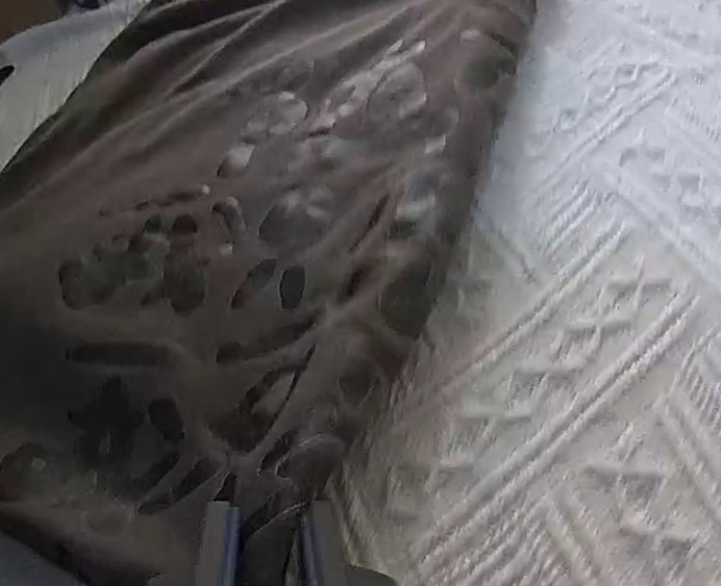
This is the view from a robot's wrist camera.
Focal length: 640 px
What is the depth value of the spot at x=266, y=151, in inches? About 8.9 in
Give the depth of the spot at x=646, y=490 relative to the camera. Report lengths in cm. About 12.3 cm
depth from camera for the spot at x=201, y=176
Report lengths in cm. About 22.7 cm
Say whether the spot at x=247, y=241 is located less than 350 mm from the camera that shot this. Yes
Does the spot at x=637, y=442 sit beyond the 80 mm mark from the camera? Yes
